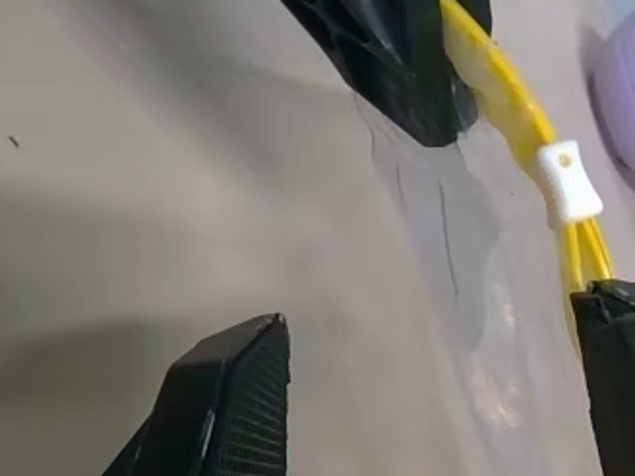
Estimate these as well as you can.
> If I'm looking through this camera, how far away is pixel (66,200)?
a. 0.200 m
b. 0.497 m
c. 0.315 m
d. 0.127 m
d
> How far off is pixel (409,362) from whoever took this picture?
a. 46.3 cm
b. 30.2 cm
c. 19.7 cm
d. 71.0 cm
c
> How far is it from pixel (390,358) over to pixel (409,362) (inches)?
0.4 in.
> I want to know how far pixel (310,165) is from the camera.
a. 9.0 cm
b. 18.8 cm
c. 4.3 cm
b
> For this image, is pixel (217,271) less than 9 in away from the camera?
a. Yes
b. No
a
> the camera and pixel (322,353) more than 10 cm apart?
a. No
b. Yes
b
